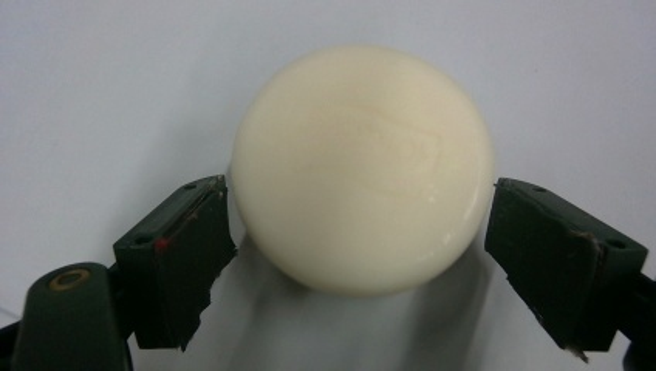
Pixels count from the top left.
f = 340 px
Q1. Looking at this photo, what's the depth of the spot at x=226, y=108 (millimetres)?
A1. about 126 millimetres

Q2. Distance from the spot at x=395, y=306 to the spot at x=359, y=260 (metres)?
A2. about 0.042 metres

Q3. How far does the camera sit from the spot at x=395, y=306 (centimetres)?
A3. about 10.7 centimetres

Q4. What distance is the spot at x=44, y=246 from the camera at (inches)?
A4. about 4.6 inches

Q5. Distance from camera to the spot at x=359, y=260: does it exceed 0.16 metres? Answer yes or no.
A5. no

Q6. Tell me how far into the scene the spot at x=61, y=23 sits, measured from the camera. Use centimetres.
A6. about 13.8 centimetres

